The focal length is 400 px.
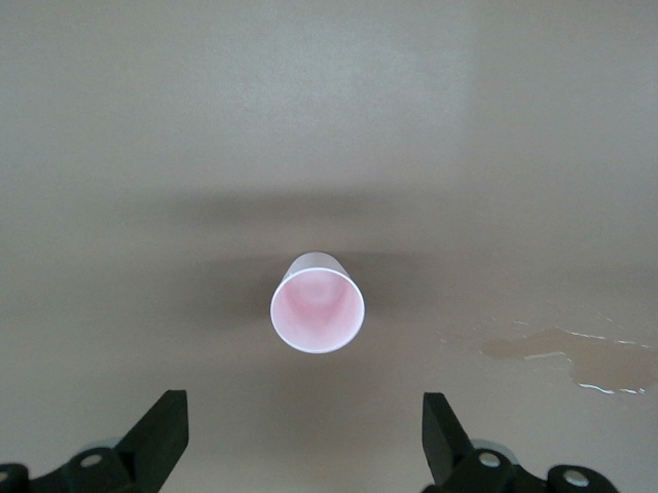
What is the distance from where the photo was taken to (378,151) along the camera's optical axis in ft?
1.22

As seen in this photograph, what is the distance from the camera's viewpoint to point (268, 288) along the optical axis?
15.84 inches

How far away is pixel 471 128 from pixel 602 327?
0.27 metres

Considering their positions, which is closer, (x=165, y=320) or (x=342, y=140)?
(x=342, y=140)

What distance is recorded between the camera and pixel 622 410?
47.7cm

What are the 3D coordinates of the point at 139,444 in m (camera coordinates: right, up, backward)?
(-0.056, -0.056, -0.114)

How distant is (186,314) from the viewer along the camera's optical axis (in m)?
0.40

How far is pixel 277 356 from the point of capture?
1.391 ft

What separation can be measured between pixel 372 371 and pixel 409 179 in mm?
211

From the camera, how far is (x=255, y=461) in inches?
18.08

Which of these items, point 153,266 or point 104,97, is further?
point 153,266

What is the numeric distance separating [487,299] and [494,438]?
183 millimetres

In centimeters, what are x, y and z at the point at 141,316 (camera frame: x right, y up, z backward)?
(-19.3, -6.7, -40.1)

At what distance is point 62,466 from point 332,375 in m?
0.35

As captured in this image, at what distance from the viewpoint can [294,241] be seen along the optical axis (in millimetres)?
391

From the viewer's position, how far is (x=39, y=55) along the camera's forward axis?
33.0cm

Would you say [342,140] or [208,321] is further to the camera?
[208,321]

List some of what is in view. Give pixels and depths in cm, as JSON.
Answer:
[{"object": "cup", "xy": [317, 302], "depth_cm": 40.2}]
